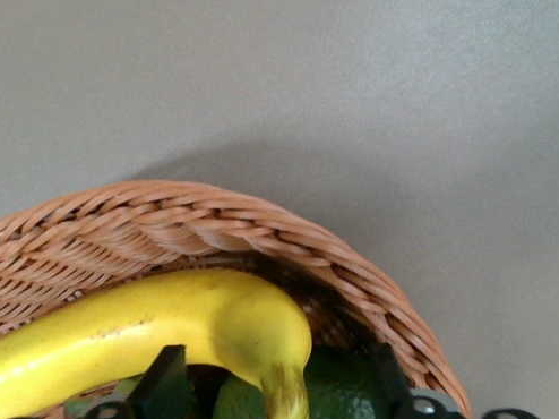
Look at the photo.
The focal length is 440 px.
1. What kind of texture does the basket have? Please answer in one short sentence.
It has a woven, wicker-like texture with a braided rim.
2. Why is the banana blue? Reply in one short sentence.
The banana isn't blue; it is yellow.
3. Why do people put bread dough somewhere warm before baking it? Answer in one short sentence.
Warmth helps the yeast work so the dough rises.
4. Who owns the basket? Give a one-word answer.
Unknown
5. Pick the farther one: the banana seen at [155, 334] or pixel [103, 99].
pixel [103, 99]
